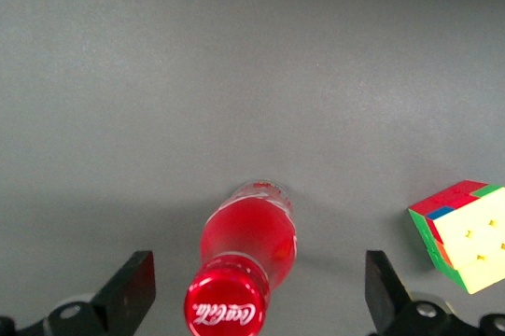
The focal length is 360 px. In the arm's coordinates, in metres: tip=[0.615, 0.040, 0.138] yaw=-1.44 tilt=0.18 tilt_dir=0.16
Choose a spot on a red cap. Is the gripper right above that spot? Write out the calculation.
Red cap: pixel (221, 314)
Spot straight below the gripper: (256, 257)
Gap right in the picture ≈ -0.008 m
Gap up in the picture ≈ -0.008 m
Picture right, in the arm's axes = (cos(yaw), sin(yaw)) = (cos(-1.44), sin(-1.44)) = (0.130, -0.991)
Picture up, in the arm's axes = (-sin(yaw), cos(yaw)) = (0.991, 0.130)
Move = gap right × picture right + gap up × picture up = -0.008 × (0.130, -0.991) + (-0.008) × (0.991, 0.130) = (-0.009, 0.007) m
Goal = tip + move = (0.615, 0.040) + (-0.009, 0.007) = (0.606, 0.047) m
Length of the move = √((-0.009)² + 0.007²) = 0.011 m
Lined up (within 0.02 m)? 0.011 < 0.02, so yes
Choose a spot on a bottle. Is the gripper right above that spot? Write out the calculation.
Bottle: pixel (241, 263)
Spot straight below the gripper: (256, 257)
Gap right in the picture ≈ -0.003 m
Gap up in the picture ≈ 0.005 m
Picture right, in the arm's axes = (cos(yaw), sin(yaw)) = (cos(-1.44), sin(-1.44)) = (0.130, -0.991)
Picture up, in the arm's axes = (-sin(yaw), cos(yaw)) = (0.991, 0.130)
Move = gap right × picture right + gap up × picture up = -0.003 × (0.130, -0.991) + 0.005 × (0.991, 0.130) = (0.005, 0.004) m
Goal = tip + move = (0.615, 0.040) + (0.005, 0.004) = (0.620, 0.044) m
Length of the move = √(0.005² + 0.004²) = 0.006 m
Lined up (within 0.02 m)? 0.006 < 0.02, so yes
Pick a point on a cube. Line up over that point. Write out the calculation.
Cube: pixel (476, 235)
Spot straight below the gripper: (256, 257)
Gap right in the picture ≈ 0.143 m
Gap up in the picture ≈ -0.015 m (measured parallel to the ground, though from here the point appears above the landing spot)
Picture right, in the arm's axes = (cos(yaw), sin(yaw)) = (cos(-1.44), sin(-1.44)) = (0.130, -0.991)
Picture up, in the arm's axes = (-sin(yaw), cos(yaw)) = (0.991, 0.130)
Move = gap right × picture right + gap up × picture up = 0.143 × (0.130, -0.991) + (-0.015) × (0.991, 0.130) = (0.004, -0.144) m
Goal = tip + move = (0.615, 0.040) + (0.004, -0.144) = (0.619, -0.104) m
Length of the move = √(0.004² + (-0.144)²) = 0.144 m
Lined up already (within 0.02 m)? 0.144 ≥ 0.02, so no
